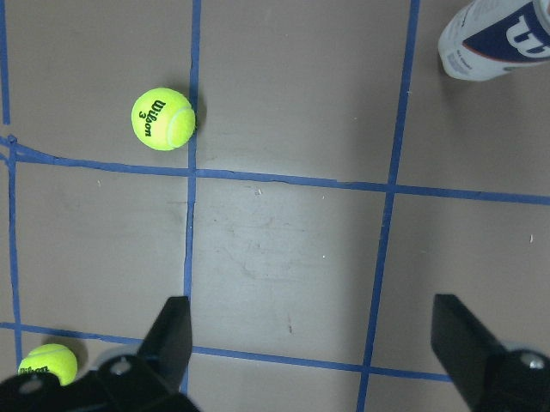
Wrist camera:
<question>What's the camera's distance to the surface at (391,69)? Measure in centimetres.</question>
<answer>about 44.1 centimetres</answer>
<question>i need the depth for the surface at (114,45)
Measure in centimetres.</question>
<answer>about 46.3 centimetres</answer>
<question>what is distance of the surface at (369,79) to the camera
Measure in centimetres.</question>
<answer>about 44.6 centimetres</answer>
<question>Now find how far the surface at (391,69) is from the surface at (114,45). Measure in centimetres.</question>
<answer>about 31.6 centimetres</answer>
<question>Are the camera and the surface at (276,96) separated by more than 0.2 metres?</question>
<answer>yep</answer>
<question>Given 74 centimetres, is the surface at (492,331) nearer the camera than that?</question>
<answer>yep</answer>
